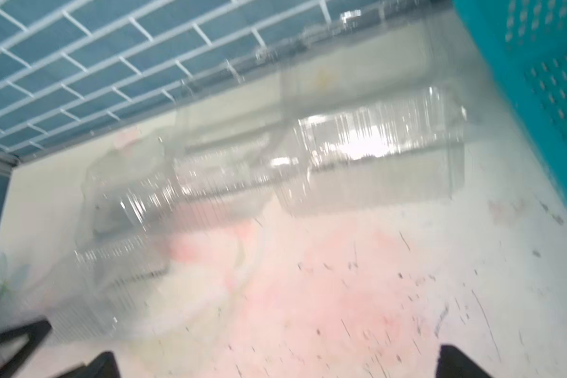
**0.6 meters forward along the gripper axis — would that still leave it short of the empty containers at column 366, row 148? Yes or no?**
no

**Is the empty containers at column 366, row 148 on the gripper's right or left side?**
That's right.

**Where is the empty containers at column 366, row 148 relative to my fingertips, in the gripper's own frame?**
Shift 0.107 meters right, 0.046 meters down and 0.272 meters forward.

